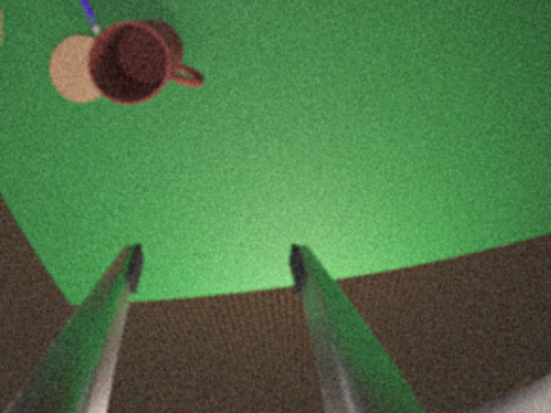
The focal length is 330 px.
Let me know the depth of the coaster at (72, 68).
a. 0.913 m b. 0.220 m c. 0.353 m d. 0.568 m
c. 0.353 m
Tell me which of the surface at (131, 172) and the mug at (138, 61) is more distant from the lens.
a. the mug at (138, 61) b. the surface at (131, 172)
b. the surface at (131, 172)
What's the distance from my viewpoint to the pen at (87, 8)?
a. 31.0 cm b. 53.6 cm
a. 31.0 cm
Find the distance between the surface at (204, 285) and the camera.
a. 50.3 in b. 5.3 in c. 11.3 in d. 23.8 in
d. 23.8 in
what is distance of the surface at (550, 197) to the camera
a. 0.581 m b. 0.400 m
a. 0.581 m
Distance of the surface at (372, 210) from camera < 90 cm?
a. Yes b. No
a. Yes
